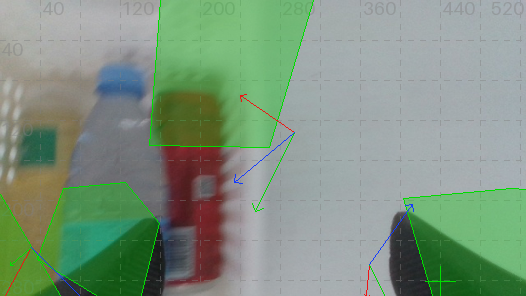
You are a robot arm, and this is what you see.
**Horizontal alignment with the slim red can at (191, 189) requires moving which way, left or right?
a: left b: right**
a

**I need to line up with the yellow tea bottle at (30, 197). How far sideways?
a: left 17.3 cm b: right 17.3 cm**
a

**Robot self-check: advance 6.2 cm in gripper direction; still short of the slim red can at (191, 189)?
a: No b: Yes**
b

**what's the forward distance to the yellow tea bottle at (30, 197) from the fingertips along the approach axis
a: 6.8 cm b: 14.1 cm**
b

